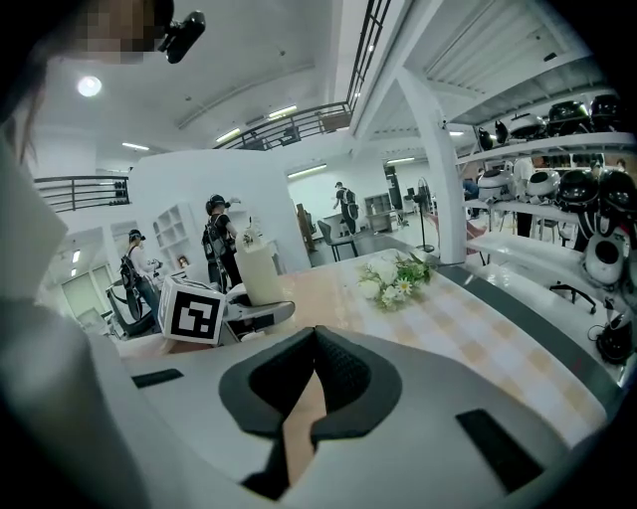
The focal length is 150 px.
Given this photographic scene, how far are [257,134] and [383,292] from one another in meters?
5.02

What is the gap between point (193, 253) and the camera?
7.847 ft

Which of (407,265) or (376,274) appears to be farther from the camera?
(376,274)

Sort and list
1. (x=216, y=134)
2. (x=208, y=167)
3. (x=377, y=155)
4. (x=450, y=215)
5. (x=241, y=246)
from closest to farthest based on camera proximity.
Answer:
1. (x=241, y=246)
2. (x=450, y=215)
3. (x=208, y=167)
4. (x=377, y=155)
5. (x=216, y=134)

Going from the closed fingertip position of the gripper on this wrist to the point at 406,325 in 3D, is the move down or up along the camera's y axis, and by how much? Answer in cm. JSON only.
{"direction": "down", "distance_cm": 6.8}

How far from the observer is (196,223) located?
7.578ft

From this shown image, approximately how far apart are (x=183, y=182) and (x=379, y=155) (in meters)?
5.53

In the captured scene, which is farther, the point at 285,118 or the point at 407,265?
the point at 285,118

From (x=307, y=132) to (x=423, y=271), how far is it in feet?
15.39

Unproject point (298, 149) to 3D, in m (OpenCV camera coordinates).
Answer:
(-0.466, -2.759, 3.543)

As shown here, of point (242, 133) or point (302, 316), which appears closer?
point (302, 316)

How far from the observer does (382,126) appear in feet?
9.32

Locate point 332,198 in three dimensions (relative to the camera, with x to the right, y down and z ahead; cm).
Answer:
(56.9, -178.9, 475.3)

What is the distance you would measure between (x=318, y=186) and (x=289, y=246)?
3073 millimetres

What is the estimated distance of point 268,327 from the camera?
0.21m

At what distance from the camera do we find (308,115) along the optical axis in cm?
332.1

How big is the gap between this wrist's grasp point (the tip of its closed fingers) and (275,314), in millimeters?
130

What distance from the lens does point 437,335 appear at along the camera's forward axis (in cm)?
17.0

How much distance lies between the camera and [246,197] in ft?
7.40

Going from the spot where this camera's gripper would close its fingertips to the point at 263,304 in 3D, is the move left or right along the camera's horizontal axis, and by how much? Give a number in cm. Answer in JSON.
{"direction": "left", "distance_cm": 8.2}

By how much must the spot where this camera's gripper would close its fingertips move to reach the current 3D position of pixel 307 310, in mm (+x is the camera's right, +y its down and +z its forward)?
(-13, 83, 231)

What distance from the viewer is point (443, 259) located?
1525mm

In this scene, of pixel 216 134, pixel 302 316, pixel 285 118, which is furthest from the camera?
pixel 216 134

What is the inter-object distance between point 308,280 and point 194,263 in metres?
2.95

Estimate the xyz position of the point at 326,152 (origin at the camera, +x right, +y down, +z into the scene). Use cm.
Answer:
(33.3, -293.6, 392.1)

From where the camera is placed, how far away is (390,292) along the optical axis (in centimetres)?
25.8

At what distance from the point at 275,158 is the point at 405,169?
19.289 feet
